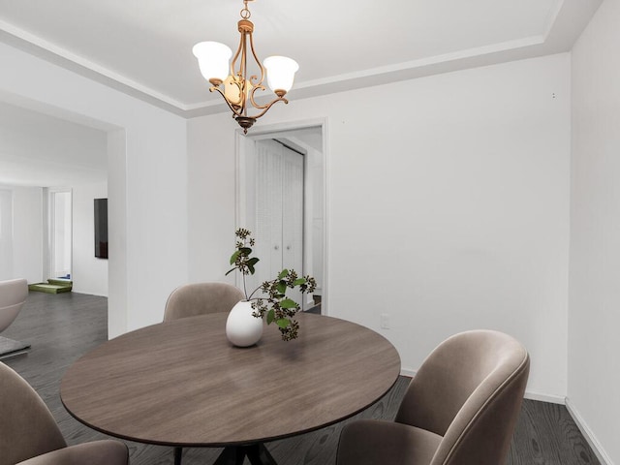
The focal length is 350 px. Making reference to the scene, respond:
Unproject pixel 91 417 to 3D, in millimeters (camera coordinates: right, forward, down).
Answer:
(-544, 871, 460)

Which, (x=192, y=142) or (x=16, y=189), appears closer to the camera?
(x=192, y=142)

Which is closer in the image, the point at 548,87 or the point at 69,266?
the point at 548,87

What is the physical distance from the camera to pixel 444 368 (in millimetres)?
1241

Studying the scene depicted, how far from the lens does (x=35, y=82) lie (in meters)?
2.47

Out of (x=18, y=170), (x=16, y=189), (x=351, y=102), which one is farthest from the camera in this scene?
(x=16, y=189)

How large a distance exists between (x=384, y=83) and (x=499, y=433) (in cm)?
270

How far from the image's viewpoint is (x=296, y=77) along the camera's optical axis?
290cm

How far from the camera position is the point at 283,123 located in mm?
3305

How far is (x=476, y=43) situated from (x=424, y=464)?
2.50 m

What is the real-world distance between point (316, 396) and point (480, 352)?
1.85 ft

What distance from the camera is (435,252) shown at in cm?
274

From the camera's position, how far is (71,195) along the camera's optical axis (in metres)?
7.95

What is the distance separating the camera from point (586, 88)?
6.88ft

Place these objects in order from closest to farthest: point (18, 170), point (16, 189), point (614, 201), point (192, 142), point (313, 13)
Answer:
point (614, 201)
point (313, 13)
point (192, 142)
point (18, 170)
point (16, 189)

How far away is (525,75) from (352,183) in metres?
1.46

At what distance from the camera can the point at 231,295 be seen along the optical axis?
89.4 inches

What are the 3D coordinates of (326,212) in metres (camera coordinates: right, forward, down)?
(0.15, 3.11, -0.18)

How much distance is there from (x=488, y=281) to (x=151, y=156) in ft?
10.6

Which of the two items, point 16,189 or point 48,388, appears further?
point 16,189

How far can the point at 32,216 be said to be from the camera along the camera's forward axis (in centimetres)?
820

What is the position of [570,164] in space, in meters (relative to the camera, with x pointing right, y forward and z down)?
(1.77, 2.38, -0.46)

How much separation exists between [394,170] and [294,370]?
209 centimetres
